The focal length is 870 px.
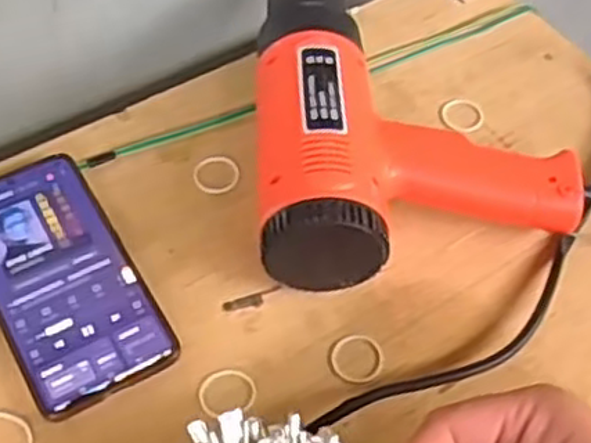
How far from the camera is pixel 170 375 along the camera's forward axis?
477 mm

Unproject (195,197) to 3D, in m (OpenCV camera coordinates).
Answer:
(-0.061, -0.015, 0.556)

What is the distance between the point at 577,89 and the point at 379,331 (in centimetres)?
25.2

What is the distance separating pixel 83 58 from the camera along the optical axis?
636 millimetres

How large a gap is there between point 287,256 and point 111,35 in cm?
25.4

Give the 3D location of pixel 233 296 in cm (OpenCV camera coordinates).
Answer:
(-3.5, 4.4, 51.1)

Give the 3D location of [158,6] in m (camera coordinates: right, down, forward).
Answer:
(-0.098, -0.156, 0.641)

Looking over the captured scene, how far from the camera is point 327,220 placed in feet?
1.494

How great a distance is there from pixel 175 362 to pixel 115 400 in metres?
0.037

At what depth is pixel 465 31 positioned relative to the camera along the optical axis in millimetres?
656

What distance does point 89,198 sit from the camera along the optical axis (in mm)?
542

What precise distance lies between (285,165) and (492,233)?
0.144 m

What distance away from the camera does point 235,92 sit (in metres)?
0.618

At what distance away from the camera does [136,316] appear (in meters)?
0.492

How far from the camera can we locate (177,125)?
60.8 centimetres

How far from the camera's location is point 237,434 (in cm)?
34.0

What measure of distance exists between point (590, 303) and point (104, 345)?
27.5 cm

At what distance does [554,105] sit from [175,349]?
0.316 m
